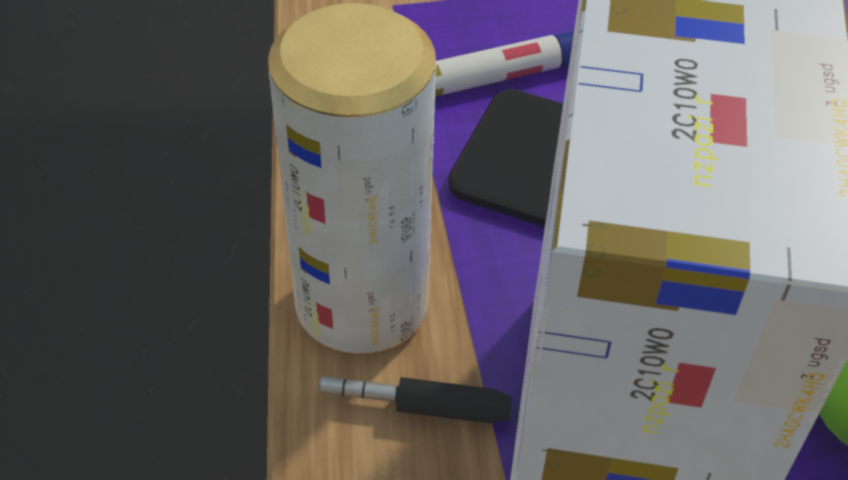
Which object lies further away from the lens, pixel (136,141) or the plug at (428,398)?

Comparing pixel (136,141) with the plug at (428,398), the object at greater depth is pixel (136,141).

What's the z-distance of pixel (749,175) from the camera?

In camera coordinates, pixel (749,175) has a depth of 21.8 centimetres.

how far away is pixel (373,264) from the camera in this shot

Relative to the camera, pixel (373,264) sits at a depth of 40.0 centimetres.

What distance separates the can at (356,171) from the camera?

Seen from the camera, the can at (356,171) lies at a depth of 36.4 centimetres.

Let me know the depth of pixel (655,188).

Pixel (655,188) appears at a camera distance of 21.6 centimetres.

